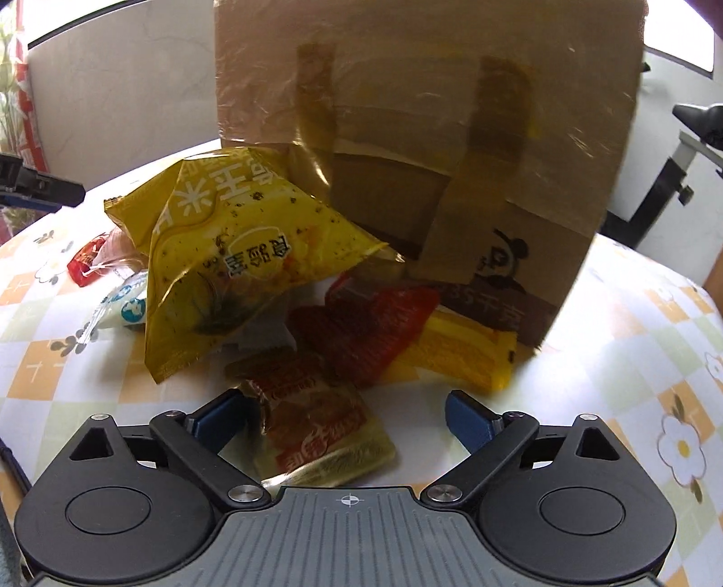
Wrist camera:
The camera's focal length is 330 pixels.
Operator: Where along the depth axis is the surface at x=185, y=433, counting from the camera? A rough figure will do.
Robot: Its depth is about 3 inches.
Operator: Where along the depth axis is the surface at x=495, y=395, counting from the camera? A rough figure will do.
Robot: Its depth is about 6 inches.
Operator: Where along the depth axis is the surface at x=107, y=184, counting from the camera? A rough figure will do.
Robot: Its depth is about 17 inches.
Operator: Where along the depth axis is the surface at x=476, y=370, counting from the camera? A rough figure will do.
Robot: Its depth is about 7 inches.
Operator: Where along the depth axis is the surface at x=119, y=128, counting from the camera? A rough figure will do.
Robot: Its depth is about 33 inches.
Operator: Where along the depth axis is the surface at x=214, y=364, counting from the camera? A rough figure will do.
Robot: Its depth is about 7 inches.
